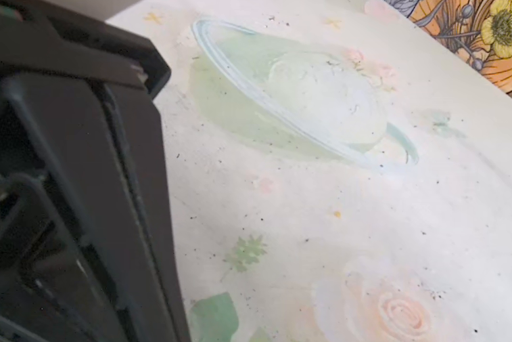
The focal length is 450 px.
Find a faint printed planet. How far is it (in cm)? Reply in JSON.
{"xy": [274, 88], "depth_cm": 44.5}
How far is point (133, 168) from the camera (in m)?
0.110
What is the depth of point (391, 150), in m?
0.415
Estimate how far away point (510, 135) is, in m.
0.470
